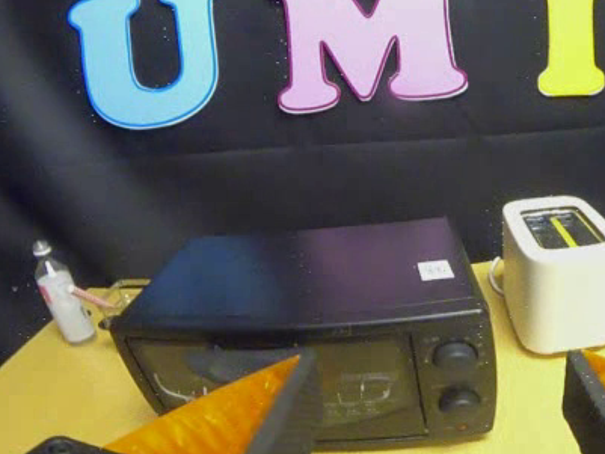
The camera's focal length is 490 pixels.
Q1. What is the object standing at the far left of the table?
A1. A small clear bottle

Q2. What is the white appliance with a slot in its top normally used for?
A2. Toasting bread

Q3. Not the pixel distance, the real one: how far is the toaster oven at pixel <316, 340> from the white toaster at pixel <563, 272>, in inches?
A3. about 10.9 inches

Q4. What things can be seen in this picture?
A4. Toaster oven, toaster, bottle, table, black cloth, colorful letters, gripper fingers

